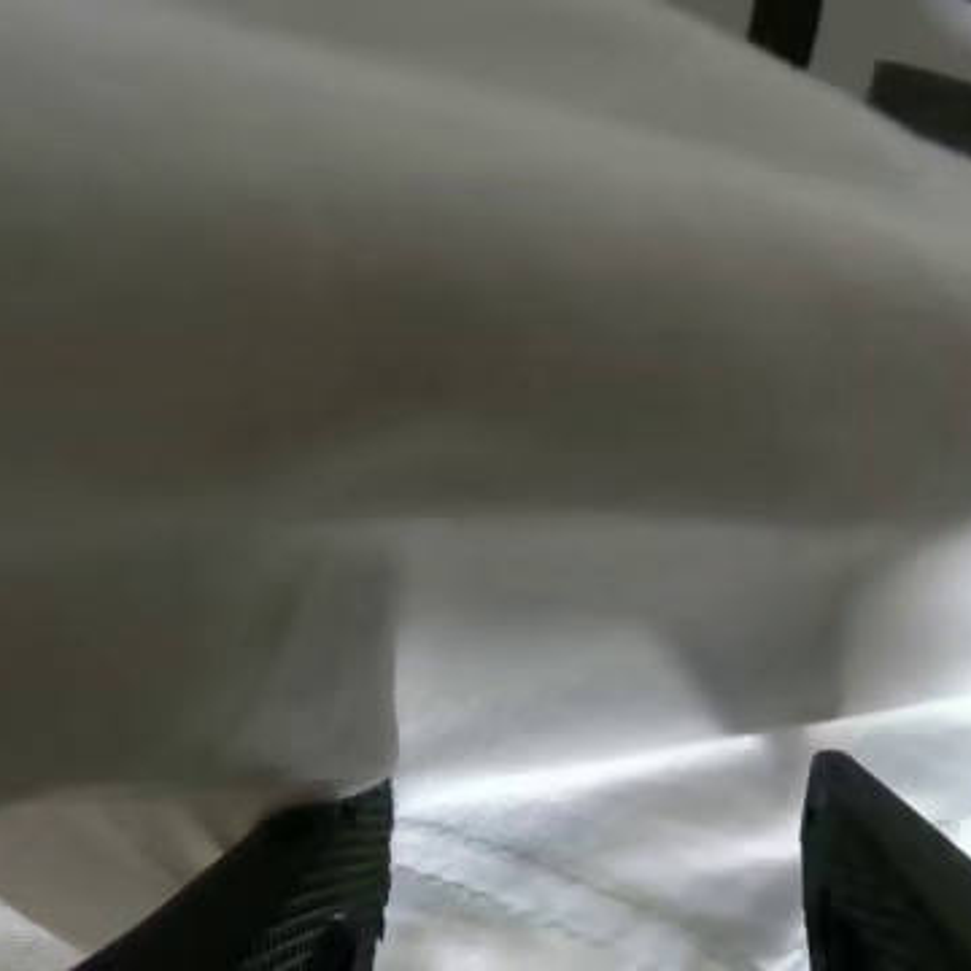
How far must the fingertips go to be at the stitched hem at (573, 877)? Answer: 2.3 centimeters.
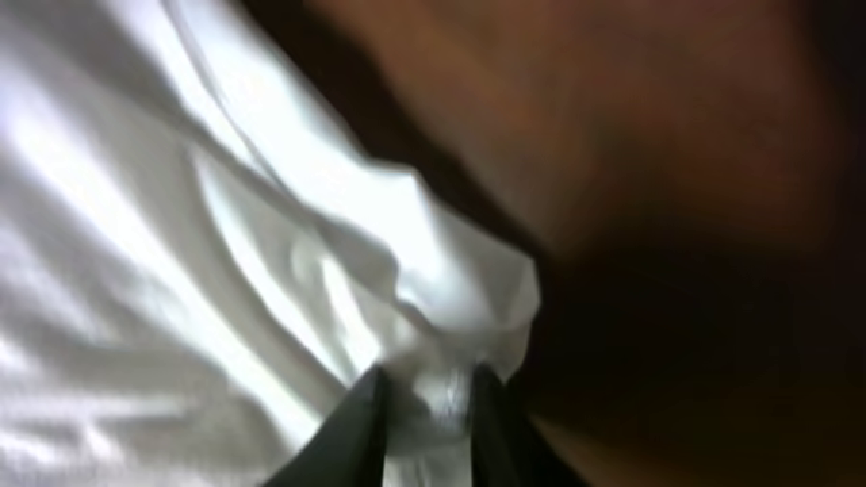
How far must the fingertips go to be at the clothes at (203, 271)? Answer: 7.1 centimeters.
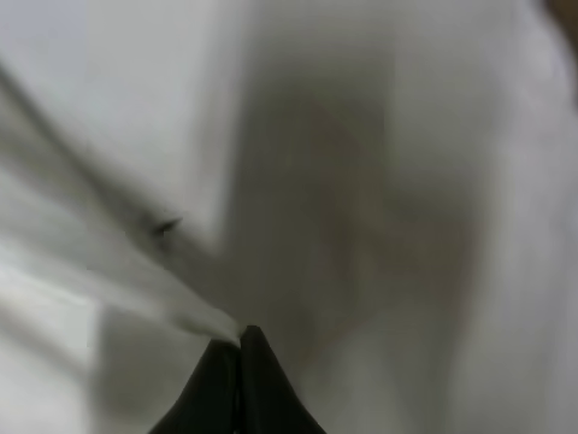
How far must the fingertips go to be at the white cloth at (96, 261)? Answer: 4.7 centimeters.
